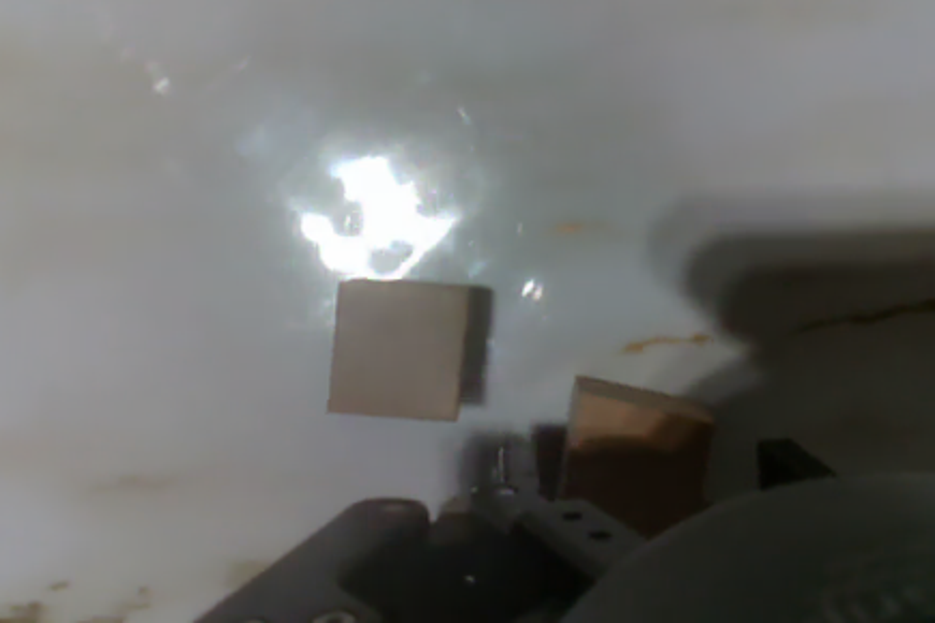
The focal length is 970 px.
Not the length, the width: how wide is the small tan block at (400,319)? Report lengths in mm. Tell me briefly.
=> 29 mm, roughly.
Tell me the distance from the camera to the small tan block at (400,319). Report lengths in mm. Tell me briefly.
=> About 213 mm from the camera.
